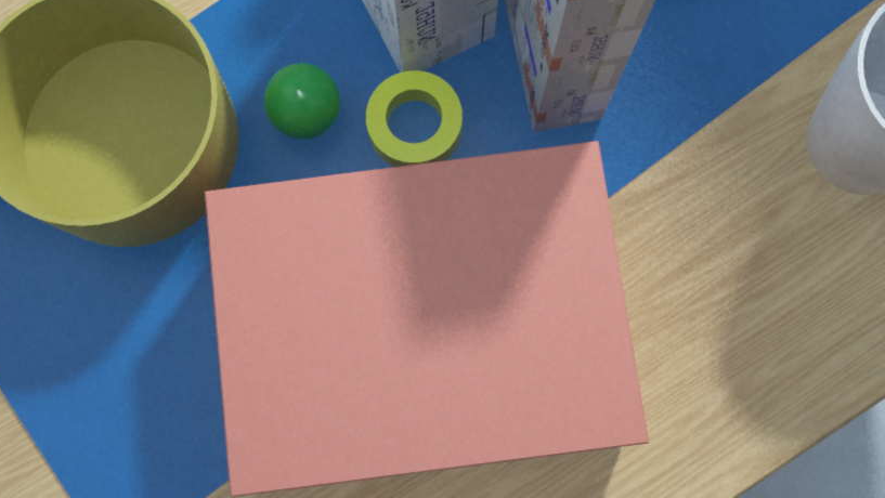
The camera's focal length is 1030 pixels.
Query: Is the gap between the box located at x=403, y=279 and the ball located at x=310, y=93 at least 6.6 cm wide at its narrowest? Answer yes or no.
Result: No.
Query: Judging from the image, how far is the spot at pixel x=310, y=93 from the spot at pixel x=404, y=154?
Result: 6.2 cm.
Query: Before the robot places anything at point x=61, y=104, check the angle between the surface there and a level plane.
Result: 0 deg.
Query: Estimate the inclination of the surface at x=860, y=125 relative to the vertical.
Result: 5 deg.
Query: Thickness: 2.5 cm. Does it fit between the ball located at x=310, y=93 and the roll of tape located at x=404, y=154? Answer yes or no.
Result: No.
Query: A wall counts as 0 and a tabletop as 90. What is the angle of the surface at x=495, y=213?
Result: 90 deg.
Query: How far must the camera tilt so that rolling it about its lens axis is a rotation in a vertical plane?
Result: 79 deg.
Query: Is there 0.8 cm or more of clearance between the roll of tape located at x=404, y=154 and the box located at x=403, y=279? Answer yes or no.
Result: Yes.
